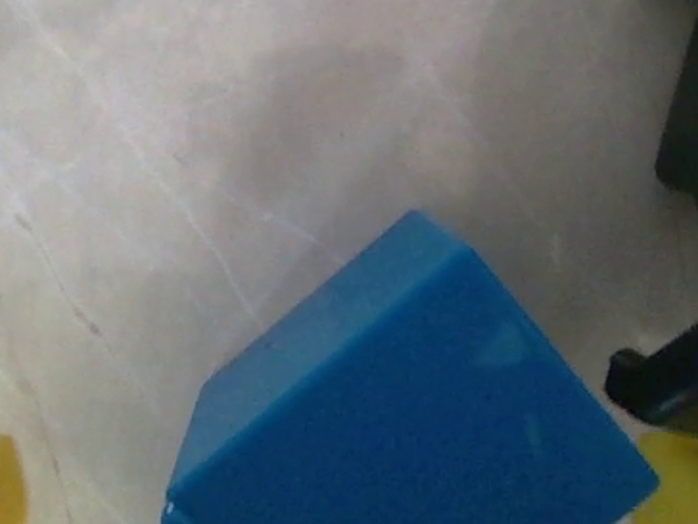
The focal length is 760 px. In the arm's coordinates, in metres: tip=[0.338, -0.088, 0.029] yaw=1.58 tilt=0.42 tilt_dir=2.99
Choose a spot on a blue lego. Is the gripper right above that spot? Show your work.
Blue lego: pixel (407, 455)
Going straight down, the gripper lands at: (325, 473)
Error right in the picture: about 0.006 m
Error up in the picture: about 0.010 m
Picture right, in the arm's axes = (cos(yaw), sin(yaw)) = (cos(1.58), sin(1.58)) = (-0.009, 1.000)
Picture up, in the arm's axes = (-sin(yaw), cos(yaw)) = (-1.000, -0.009)
Move = error right * picture right + error up * picture up = 0.006 * (-0.009, 1.000) + 0.010 * (-1.000, -0.009) = (-0.010, 0.006) m
Target = tip + move = (0.338, -0.088) + (-0.010, 0.006) = (0.328, -0.082) m
Length of the move = sqrt((-0.010)^2 + 0.006^2) = 0.012 m
Lined up (within 0.02 m)? 0.012 < 0.02, so yes
